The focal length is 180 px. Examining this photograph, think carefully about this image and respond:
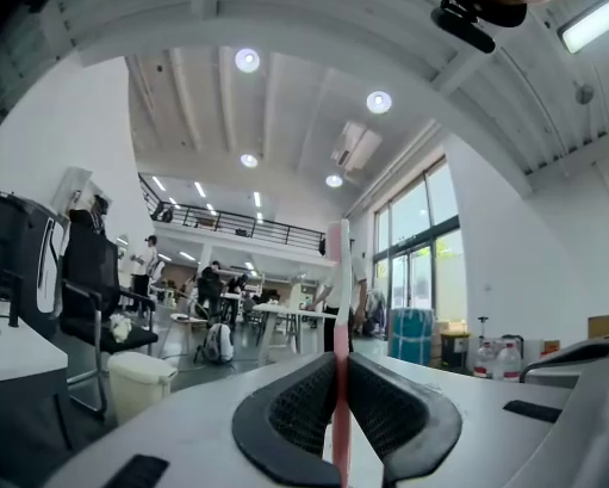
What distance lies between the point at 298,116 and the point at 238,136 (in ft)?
7.34

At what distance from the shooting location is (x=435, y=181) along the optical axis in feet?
11.49

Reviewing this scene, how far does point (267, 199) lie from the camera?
662.3 cm

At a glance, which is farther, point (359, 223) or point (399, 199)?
point (359, 223)

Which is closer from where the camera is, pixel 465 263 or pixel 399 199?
pixel 465 263

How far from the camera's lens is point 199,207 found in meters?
6.50

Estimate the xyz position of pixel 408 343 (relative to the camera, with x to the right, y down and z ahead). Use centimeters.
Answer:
(140.9, 136.9, 199.9)

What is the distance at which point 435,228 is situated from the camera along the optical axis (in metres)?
3.21

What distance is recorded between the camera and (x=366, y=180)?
5.86 meters

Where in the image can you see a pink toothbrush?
(340, 307)

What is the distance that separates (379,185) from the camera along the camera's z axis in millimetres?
5172

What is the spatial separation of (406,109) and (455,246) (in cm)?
335.9

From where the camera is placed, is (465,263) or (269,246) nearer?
(465,263)

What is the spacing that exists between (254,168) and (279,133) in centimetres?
167.9

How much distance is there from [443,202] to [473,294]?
7.018 feet

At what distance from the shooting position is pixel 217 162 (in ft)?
20.09

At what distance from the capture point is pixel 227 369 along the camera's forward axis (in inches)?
61.00

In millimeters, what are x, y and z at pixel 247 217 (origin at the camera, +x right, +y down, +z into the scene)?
(-2068, -958, 6553)
